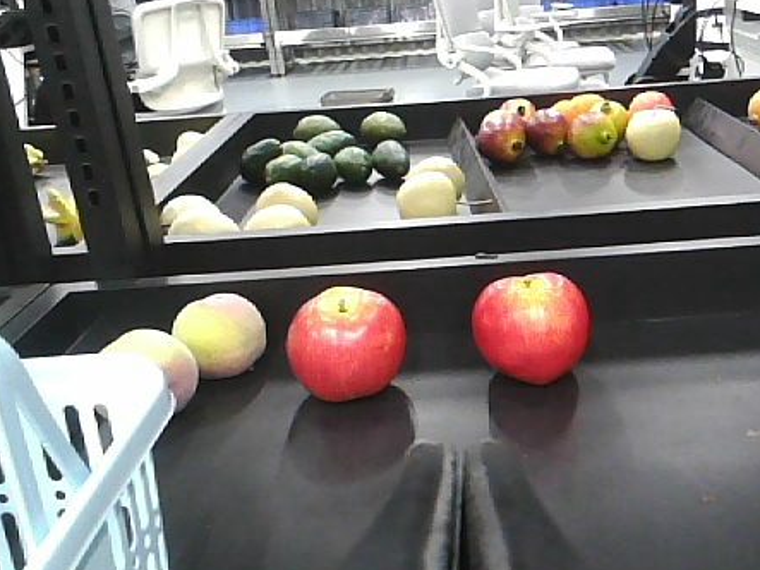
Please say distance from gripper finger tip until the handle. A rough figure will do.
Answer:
247 mm
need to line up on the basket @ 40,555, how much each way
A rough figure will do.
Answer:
Left 152 mm, down 131 mm
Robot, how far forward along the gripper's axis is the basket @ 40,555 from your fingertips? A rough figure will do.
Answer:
159 mm
